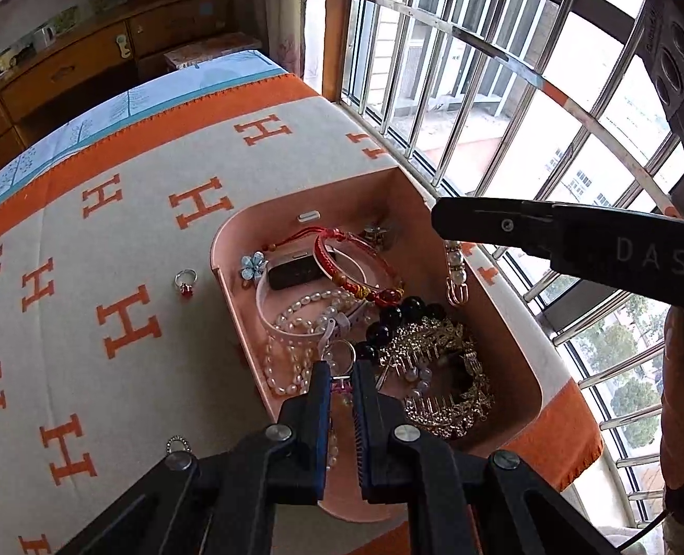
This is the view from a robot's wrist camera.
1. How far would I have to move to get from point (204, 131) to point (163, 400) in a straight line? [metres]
0.263 m
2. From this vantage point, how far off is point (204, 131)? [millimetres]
290 mm
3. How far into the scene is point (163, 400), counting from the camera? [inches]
6.4 in
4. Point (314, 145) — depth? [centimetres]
28.4 cm
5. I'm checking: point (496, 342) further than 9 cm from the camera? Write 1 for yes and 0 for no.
1
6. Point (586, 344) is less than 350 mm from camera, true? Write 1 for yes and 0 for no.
0
